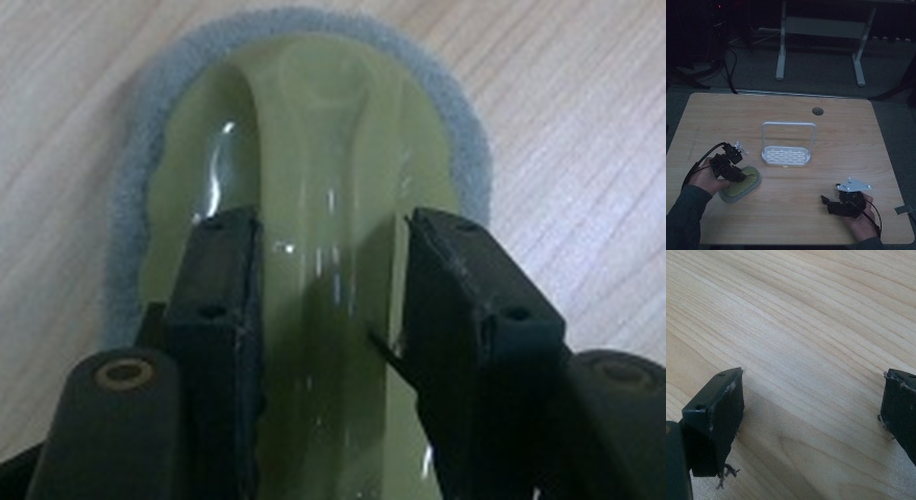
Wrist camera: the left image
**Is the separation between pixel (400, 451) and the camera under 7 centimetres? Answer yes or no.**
No

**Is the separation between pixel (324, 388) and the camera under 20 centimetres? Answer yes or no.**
Yes

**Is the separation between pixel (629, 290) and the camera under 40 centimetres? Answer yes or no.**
Yes

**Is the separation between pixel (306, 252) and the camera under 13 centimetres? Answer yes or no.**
Yes

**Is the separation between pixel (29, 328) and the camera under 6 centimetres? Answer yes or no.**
No

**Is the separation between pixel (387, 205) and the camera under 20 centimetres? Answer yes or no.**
Yes

